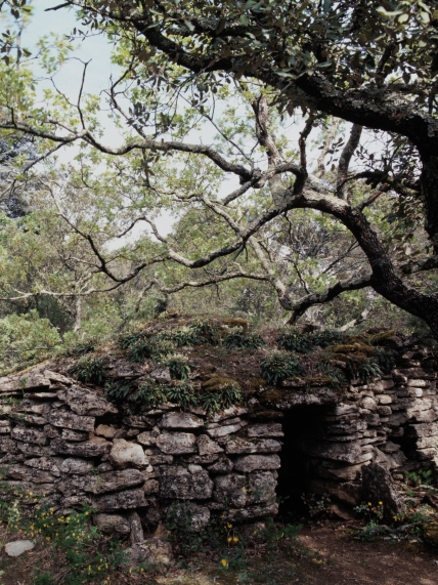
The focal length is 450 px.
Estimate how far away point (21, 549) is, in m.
5.42
